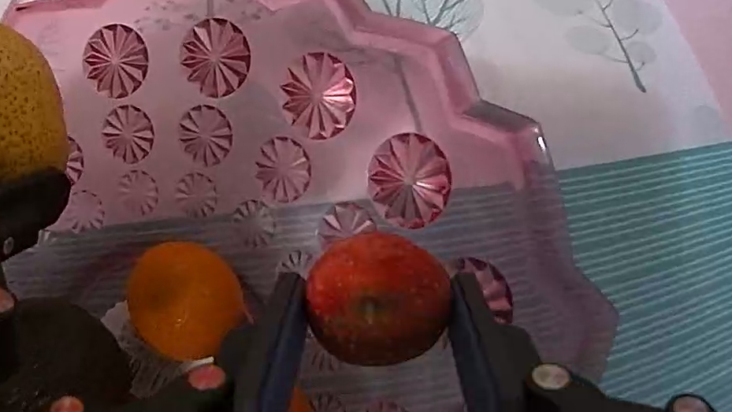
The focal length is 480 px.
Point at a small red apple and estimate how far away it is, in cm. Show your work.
Location: (379, 296)
Edges: (308, 301), (451, 294)
Apparent size = √((451 − 308)² + (301 − 294)²) = 143 px
Actual size ≈ 3.3 cm
Distance = focal length × actual size ÷ apparent size = 480 × 3.3 ÷ 143 = 11.1 cm
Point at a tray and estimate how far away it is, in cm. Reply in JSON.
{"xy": [454, 91], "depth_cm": 13.7}
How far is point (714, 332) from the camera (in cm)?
16.6
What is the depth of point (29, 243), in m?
0.105
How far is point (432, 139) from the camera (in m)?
0.143
